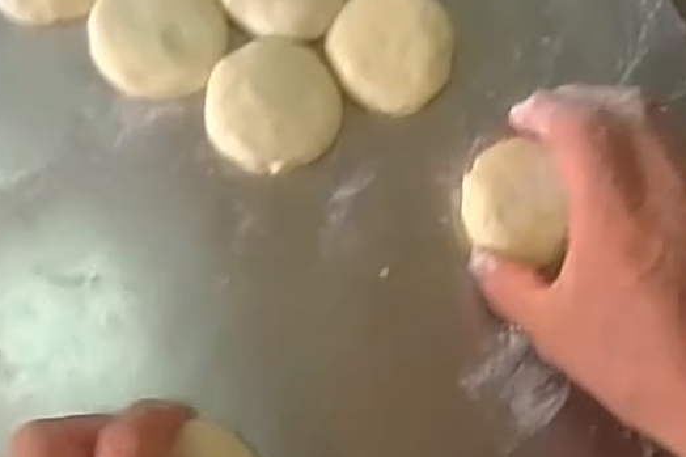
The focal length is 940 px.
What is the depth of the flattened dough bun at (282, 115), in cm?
41.8
